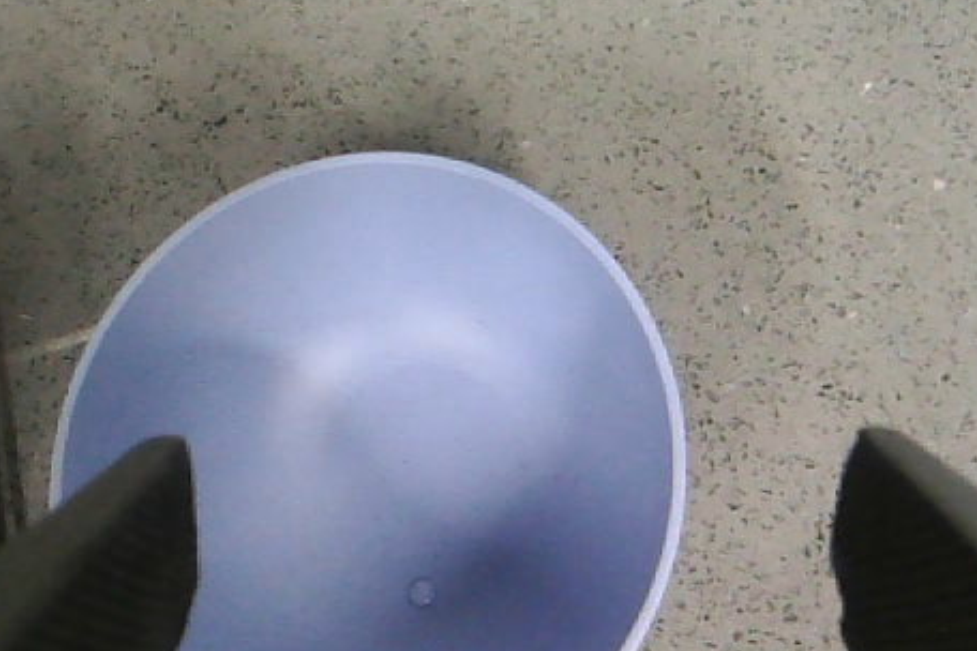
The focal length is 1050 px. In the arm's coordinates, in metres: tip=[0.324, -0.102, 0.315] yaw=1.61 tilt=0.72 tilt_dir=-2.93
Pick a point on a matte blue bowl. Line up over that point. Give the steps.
Matte blue bowl: at (410, 373)
Going straight down, the gripper lands at: (628, 555)
Gap right in the picture: about -0.065 m
Gap up in the picture: about 0.057 m
Picture right, in the arm's axes = (cos(yaw), sin(yaw)) = (cos(1.61), sin(1.61)) = (-0.039, 0.999)
Picture up, in the arm's axes = (-sin(yaw), cos(yaw)) = (-0.999, -0.039)
Move = gap right * picture right + gap up * picture up = -0.065 * (-0.039, 0.999) + 0.057 * (-0.999, -0.039) = (-0.054, -0.067) m
New position = tip + move = (0.324, -0.102) + (-0.054, -0.067) = (0.270, -0.169) m
Length of the move = sqrt((-0.054)^2 + (-0.067)^2) = 0.086 m
Already lined up (within 0.02 m)? 0.086 >= 0.02, so no
